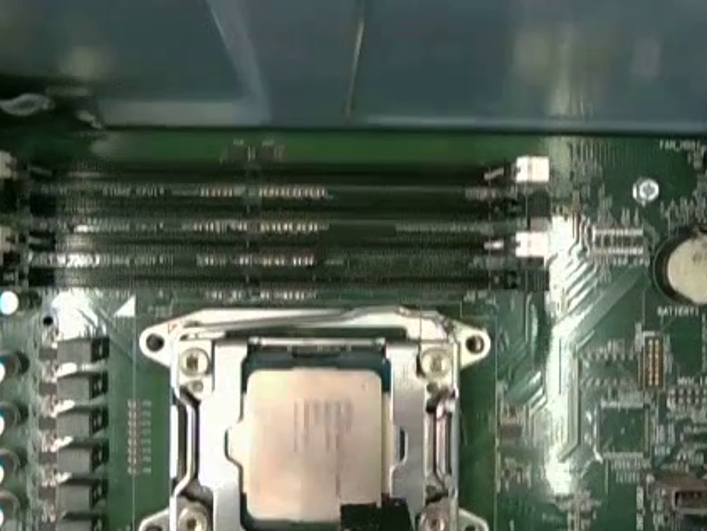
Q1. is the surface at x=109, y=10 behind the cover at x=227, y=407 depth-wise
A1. No

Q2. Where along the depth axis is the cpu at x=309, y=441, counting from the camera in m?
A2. Approximately 0.188 meters

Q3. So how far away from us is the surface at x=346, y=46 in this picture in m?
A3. Approximately 0.134 meters

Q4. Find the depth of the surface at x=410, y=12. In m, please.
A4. Approximately 0.118 meters

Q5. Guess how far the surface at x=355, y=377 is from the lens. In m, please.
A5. Approximately 0.189 meters

